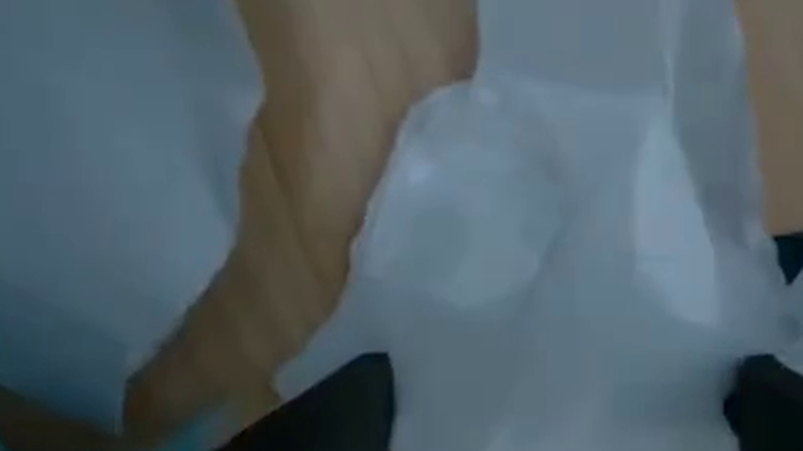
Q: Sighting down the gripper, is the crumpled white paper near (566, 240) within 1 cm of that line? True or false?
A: false
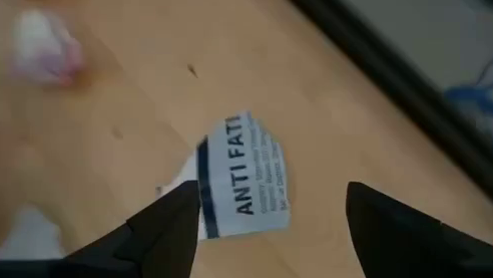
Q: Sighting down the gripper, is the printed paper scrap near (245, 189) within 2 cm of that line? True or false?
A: false
